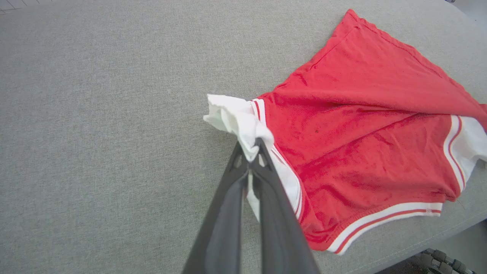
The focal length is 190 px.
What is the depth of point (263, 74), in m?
0.249
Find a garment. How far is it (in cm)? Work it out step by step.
Location: (376, 123)
Opposite edges: (302, 66), (432, 216)
Size in pixels = √((432 − 302)² + (216 − 66)²) = 198 px
Actual size ≈ 24.7 cm
Depth = focal length × actual size / size in pixels = 190 × 24.7 / 198 = 23.7 cm
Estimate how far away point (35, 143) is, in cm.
19.3
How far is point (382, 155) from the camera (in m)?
0.218
